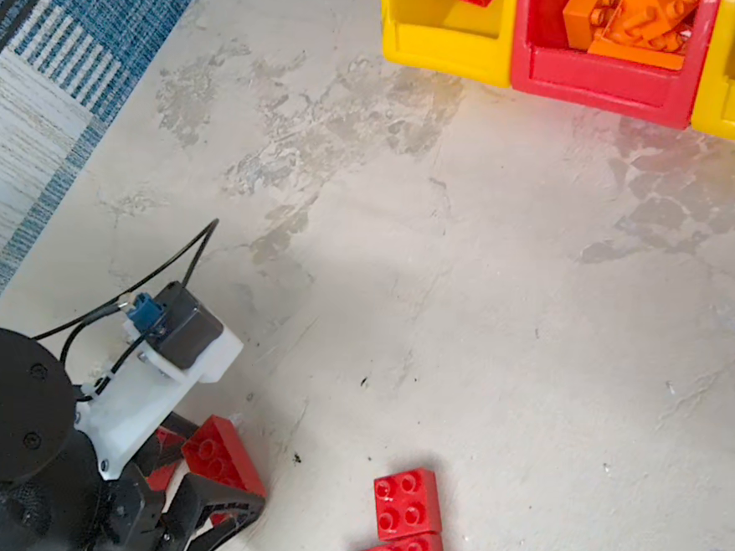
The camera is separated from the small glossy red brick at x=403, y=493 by 31.9 cm.
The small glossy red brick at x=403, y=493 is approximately 3.6 cm in width.
